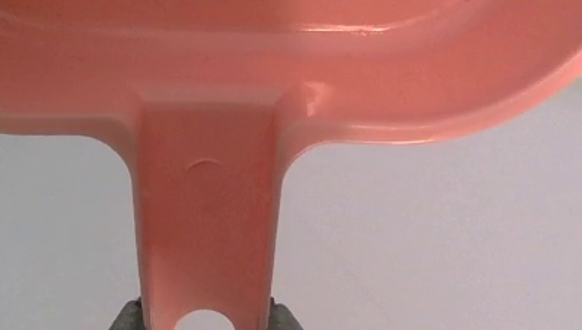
Is the surface at (298,84) nearer the camera than the surface at (404,18), or is it the reverse? Use a full sentence. -> Looking at the surface at (298,84) and the surface at (404,18), the camera sits closer to the surface at (298,84).
distance from camera to the surface at (377,274) in centimeters? Use a full sentence. -> From the viewpoint of this photo, the surface at (377,274) is 47.1 cm away.
I'd like to know which is nearer the camera: the surface at (130,204) or the surface at (28,69). Use a full sentence. -> Of the surface at (130,204) and the surface at (28,69), the camera is closer to the surface at (28,69).
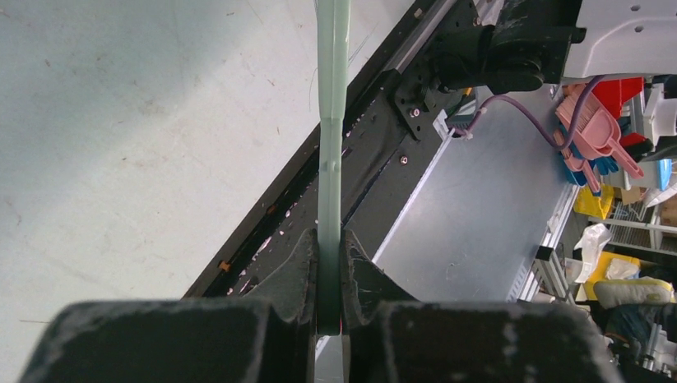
Is the surface at (605,134) nearer the camera than the surface at (306,296), or is it the reverse? Use a full sentence. -> Looking at the surface at (605,134) and the surface at (306,296), the camera sits closer to the surface at (306,296).
distance from camera to the surface at (49,265) in centimeters? Use a full sentence. -> From the viewpoint of this photo, the surface at (49,265) is 21.1 cm away.
I'd like to know which is nearer the camera: the surface at (451,80) or the surface at (173,30). Use a full sentence. -> Of the surface at (451,80) and the surface at (173,30), the camera is closer to the surface at (173,30).
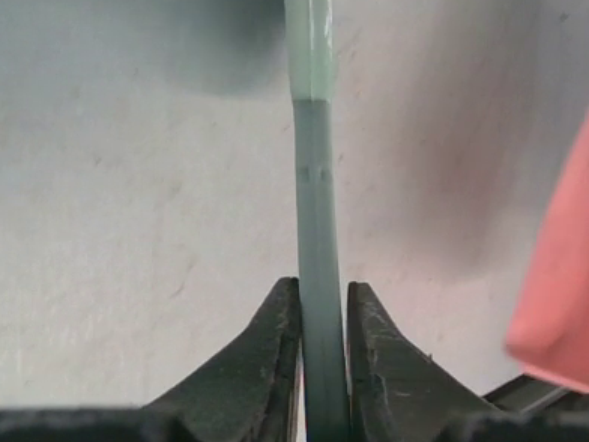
Is the surface at (418,63) nearer the camera than the surface at (523,208), or is it the reverse? Use a full sentence. -> Looking at the surface at (418,63) and the surface at (523,208), the camera sits closer to the surface at (418,63).
distance from camera to the surface at (105,146) in centimeters? Use a full sentence. -> From the viewpoint of this photo, the surface at (105,146) is 20.1 cm away.
I'd like to know which is nearer the camera: the surface at (388,373) or the surface at (131,173). Use a full sentence. -> Of the surface at (388,373) and the surface at (131,173), the camera is closer to the surface at (388,373).
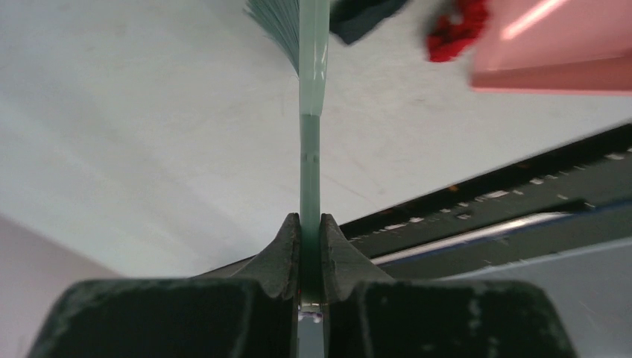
Is the surface at (213,185) nearer the camera than the surface at (335,40), or is it the reverse? Use a full sentence. -> Looking at the surface at (213,185) and the surface at (335,40), the camera sits closer to the surface at (335,40).
distance from camera to the surface at (281,88) in centimeters? Use a full sentence. -> From the viewpoint of this photo, the surface at (281,88) is 24.2 cm away.
I'd like to know which is nearer the camera: the surface at (560,151) or the surface at (113,140). Use a full sentence. -> Of the surface at (560,151) and the surface at (113,140), the camera is closer to the surface at (560,151).
